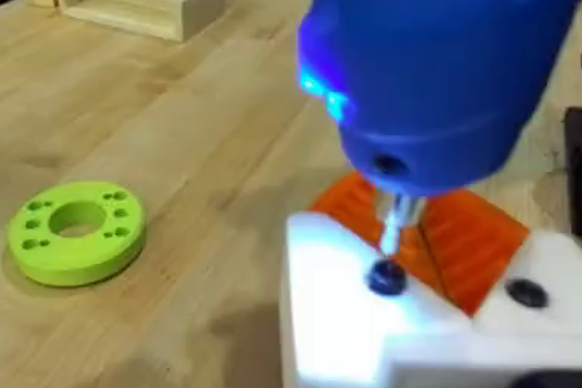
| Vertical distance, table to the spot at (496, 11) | 10 inches |
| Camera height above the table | 11 inches |
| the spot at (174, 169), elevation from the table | 0 inches |
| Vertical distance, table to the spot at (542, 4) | 10 inches |
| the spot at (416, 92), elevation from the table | 9 inches |
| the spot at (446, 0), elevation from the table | 10 inches |
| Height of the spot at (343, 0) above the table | 10 inches |
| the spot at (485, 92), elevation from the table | 9 inches |
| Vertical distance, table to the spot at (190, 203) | 0 inches |
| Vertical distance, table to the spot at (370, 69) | 9 inches |
